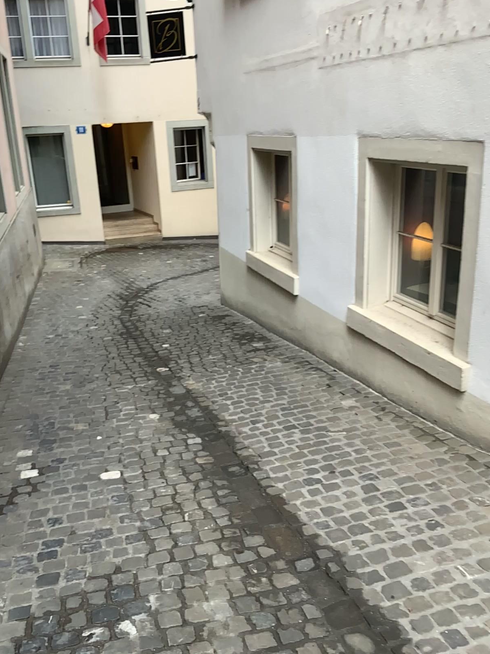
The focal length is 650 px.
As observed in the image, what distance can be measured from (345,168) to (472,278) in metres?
1.62

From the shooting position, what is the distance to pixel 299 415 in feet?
13.9

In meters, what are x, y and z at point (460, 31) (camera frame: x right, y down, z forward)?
(1.08, -1.48, 3.31)

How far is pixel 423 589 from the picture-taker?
2.42 meters

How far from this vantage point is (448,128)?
11.5ft

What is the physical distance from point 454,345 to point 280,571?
190 centimetres

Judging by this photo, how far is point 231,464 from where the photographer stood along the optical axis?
11.8 feet

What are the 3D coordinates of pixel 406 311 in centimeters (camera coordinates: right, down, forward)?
(109, -10, 445)

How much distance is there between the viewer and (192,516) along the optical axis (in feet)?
10.1

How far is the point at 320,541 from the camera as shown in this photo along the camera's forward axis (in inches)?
110

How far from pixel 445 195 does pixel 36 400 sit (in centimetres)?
311

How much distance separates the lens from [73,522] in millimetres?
3053

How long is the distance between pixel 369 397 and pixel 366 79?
2096 mm

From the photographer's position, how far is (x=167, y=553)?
9.05ft

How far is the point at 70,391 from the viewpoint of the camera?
4881mm

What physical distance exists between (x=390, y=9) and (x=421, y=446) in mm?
2557

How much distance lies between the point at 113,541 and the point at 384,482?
1345 millimetres

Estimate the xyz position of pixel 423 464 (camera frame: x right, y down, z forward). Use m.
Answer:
(0.93, 0.71, 3.40)
